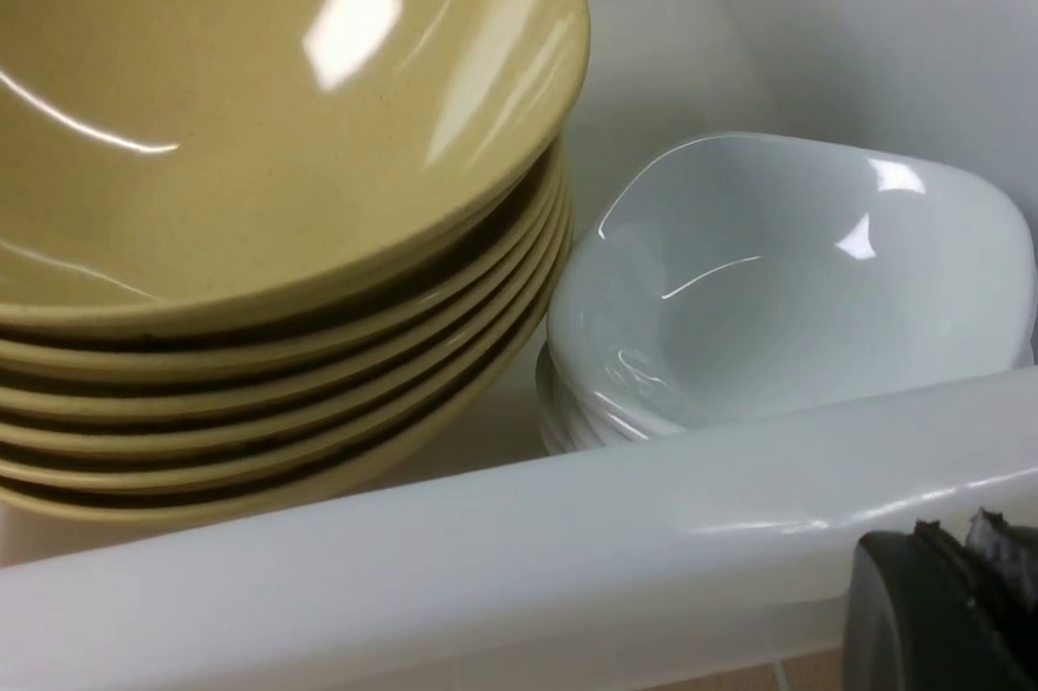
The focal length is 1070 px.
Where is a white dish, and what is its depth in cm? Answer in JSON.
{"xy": [802, 271], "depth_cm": 32.8}
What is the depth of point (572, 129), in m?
0.50
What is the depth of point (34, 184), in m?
0.35
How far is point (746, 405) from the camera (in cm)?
30.3
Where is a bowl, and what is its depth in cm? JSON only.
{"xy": [187, 117], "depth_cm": 37.8}
